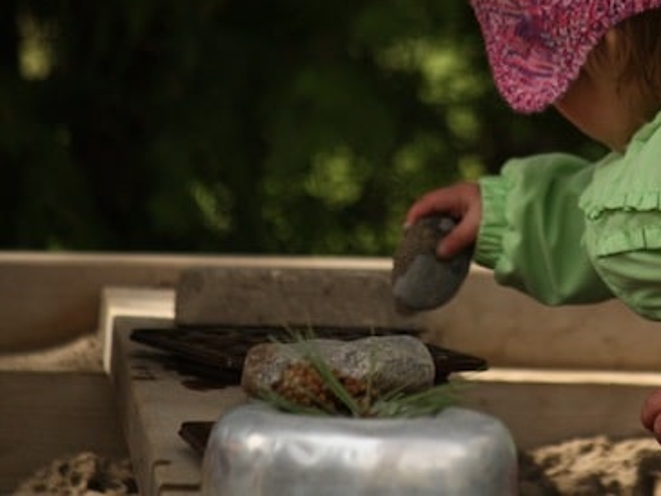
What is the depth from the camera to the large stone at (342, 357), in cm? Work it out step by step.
Edges: (243, 368), (433, 361)
True size parallel to the image plane ~ 11.1 cm
Size in the image = sqrt((433 - 243)**2 + (368 - 361)**2) = 190 px
Focal length ~ 5130 px
Depth = focal length * true size / size in the image = 5130 * 11.1 / 190 = 299.7 cm
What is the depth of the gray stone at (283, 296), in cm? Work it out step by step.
Edges: (175, 317), (417, 320)
True size parallel to the image plane ~ 16.6 cm
Size in the image = sqrt((417 - 175)**2 + (320 - 317)**2) = 242 px
Depth = focal length * true size / size in the image = 5130 * 16.6 / 242 = 351.9 cm
